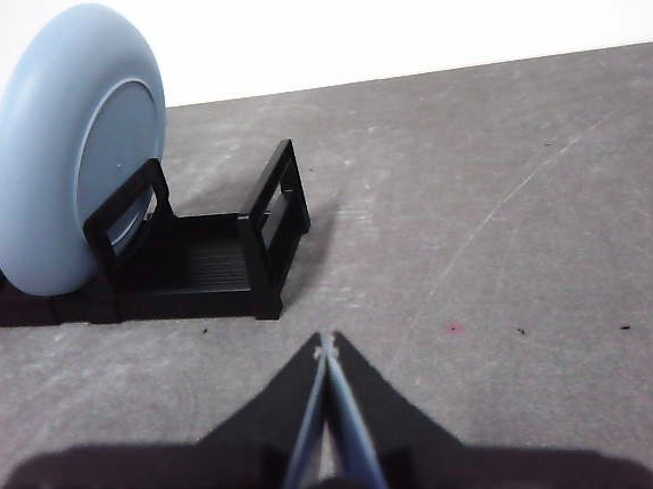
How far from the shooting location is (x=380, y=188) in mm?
468

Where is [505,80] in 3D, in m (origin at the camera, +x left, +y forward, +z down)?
(-0.224, 0.649, -0.205)

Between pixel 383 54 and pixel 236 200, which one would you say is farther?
pixel 383 54

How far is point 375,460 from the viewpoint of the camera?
0.076m

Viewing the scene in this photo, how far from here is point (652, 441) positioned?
0.225m

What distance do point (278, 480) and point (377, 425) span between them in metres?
0.022

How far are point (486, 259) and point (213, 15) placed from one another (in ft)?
1.921

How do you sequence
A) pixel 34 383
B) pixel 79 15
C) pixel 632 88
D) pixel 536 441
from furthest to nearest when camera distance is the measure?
pixel 632 88
pixel 34 383
pixel 79 15
pixel 536 441

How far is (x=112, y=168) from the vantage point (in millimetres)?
350

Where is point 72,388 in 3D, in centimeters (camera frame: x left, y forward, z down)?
(15.4, 31.6, 8.8)

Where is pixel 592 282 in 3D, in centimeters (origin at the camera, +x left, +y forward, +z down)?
(-16.1, 31.4, 2.3)

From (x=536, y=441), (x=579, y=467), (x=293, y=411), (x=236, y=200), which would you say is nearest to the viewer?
(x=579, y=467)

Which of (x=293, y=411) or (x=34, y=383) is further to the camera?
(x=34, y=383)

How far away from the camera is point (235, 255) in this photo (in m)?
0.406

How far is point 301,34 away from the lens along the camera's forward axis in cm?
74.3

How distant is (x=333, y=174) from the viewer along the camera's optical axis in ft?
1.671

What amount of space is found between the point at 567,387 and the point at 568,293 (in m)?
0.073

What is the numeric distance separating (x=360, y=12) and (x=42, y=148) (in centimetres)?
55.2

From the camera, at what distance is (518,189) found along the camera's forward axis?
0.422m

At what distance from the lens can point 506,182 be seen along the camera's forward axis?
434 millimetres

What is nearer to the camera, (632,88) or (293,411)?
(293,411)

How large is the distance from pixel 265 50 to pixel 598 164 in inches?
19.93

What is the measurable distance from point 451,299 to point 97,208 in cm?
23.7
